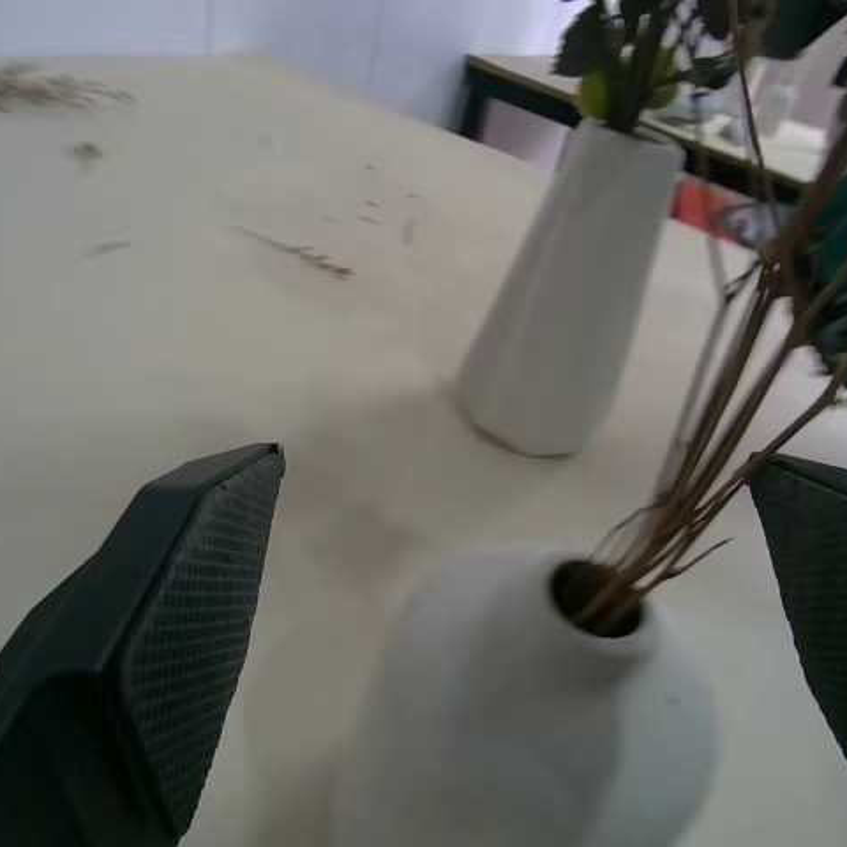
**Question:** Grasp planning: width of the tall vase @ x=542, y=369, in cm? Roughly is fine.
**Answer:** From the image, the width of the tall vase @ x=542, y=369 is estimated at 6 cm.

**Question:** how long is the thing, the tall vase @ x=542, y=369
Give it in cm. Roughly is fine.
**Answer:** The real-world length of the tall vase @ x=542, y=369 comes to approximately 14 cm.

